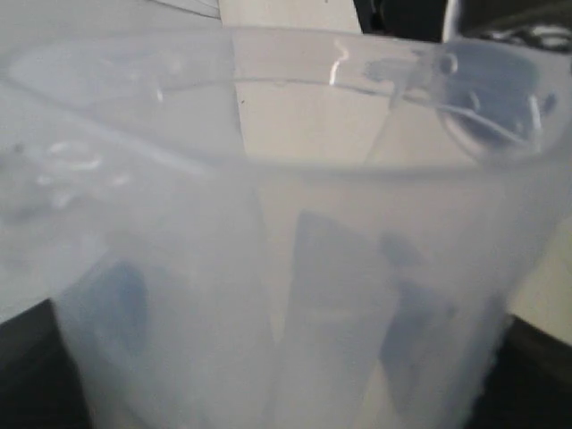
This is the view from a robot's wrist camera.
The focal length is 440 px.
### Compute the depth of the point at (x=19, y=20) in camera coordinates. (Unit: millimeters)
494 millimeters.

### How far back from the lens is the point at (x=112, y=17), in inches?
21.4 inches.

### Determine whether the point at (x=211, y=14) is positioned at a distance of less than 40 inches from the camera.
Yes.

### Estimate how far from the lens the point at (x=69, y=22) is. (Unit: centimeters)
51.7 centimeters.

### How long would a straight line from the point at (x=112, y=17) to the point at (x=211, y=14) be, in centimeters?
13.3 centimeters.

